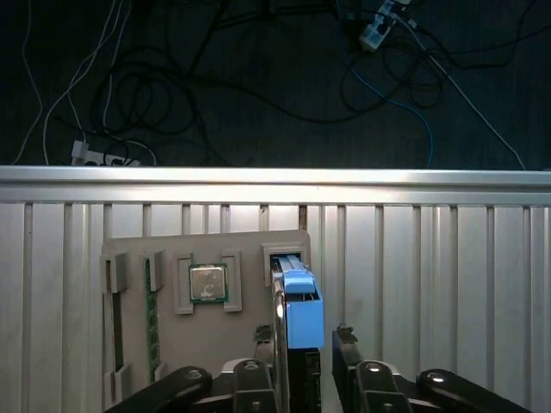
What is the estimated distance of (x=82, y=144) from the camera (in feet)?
3.67

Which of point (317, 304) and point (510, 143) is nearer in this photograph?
point (317, 304)

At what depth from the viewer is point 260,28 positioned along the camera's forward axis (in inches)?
44.63

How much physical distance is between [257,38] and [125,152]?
0.59 metres

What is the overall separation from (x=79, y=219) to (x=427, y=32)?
1.26m

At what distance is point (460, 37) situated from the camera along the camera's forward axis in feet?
3.84

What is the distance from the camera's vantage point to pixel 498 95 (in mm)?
1178

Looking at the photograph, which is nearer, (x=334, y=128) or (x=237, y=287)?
(x=237, y=287)

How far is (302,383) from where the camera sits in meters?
0.19

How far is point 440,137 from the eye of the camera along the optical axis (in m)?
1.17

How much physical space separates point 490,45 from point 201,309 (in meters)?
1.35

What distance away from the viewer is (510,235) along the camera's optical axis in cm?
35.4

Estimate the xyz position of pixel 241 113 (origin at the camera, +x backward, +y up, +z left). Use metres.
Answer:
(-1.137, 0.326, 0.113)

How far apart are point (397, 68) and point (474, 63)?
0.910 feet

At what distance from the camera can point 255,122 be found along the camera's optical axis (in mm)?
1139

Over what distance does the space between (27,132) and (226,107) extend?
2.235 ft

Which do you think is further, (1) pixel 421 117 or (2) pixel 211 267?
(1) pixel 421 117

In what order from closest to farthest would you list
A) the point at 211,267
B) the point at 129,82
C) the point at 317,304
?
the point at 317,304 → the point at 211,267 → the point at 129,82

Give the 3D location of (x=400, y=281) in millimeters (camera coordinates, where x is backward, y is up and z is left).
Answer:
(-350, -73, -129)

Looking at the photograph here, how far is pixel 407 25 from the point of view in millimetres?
1165

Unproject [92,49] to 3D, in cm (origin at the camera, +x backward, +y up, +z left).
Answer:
(-113.5, 54.3, 61.5)

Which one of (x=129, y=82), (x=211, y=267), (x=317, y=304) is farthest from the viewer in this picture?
(x=129, y=82)

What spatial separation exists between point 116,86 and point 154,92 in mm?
130
